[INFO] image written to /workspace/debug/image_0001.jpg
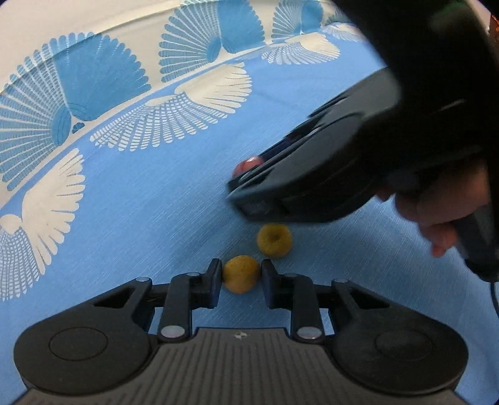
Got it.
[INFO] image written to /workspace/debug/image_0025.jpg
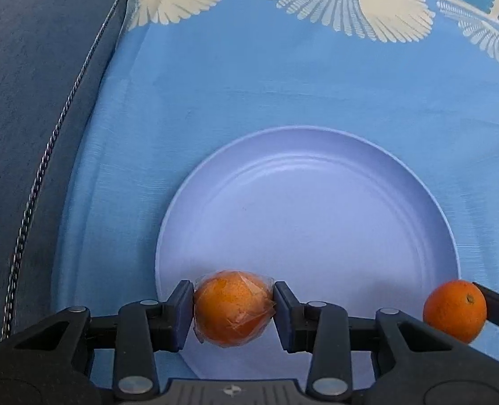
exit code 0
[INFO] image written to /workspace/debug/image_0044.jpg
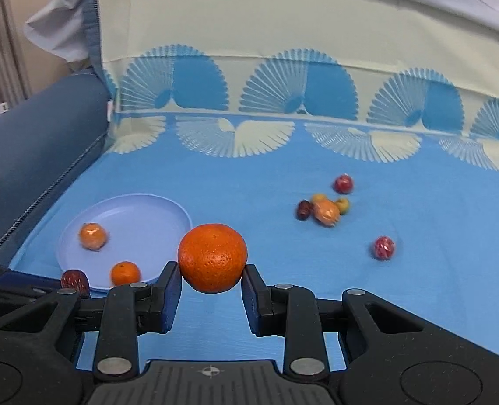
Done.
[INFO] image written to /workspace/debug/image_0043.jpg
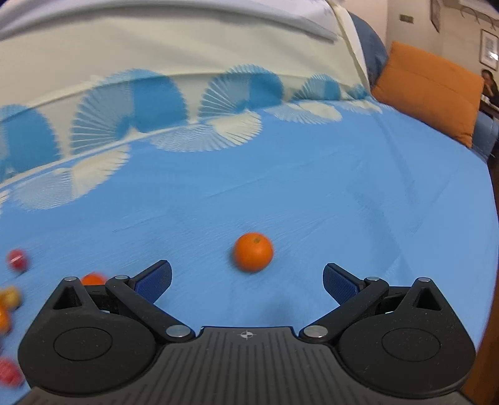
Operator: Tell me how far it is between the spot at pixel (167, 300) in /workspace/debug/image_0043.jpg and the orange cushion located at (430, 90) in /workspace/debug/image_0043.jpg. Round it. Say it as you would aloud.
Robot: One hundred thirteen centimetres.
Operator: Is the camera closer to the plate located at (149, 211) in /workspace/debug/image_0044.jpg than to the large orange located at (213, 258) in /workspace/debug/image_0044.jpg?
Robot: Nope.
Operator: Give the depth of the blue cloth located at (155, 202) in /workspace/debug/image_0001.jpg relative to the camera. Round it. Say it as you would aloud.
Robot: Twenty-one centimetres.
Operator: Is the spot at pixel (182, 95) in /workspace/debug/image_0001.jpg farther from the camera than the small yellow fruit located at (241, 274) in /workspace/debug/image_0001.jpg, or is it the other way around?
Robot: The spot at pixel (182, 95) in /workspace/debug/image_0001.jpg.
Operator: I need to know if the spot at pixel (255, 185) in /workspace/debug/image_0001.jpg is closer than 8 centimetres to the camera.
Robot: Nope.
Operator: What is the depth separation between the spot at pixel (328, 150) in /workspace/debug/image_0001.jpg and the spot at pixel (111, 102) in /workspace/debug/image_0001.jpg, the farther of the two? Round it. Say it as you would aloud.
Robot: Twenty-one centimetres.
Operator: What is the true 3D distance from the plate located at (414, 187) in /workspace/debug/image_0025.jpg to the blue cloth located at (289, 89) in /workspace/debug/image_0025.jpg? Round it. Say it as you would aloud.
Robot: Fifteen centimetres.
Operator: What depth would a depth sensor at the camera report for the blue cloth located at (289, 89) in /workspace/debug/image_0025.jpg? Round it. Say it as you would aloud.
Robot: Thirty centimetres.
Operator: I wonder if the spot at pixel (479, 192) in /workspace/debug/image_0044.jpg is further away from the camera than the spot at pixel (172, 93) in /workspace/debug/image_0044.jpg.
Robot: Nope.
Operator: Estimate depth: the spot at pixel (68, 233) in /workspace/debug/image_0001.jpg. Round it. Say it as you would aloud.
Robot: Twenty centimetres.
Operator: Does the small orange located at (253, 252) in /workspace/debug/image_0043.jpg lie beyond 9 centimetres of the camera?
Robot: Yep.
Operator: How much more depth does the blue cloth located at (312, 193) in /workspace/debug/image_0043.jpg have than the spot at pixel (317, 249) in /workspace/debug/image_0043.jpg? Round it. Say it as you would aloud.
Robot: Eight centimetres.
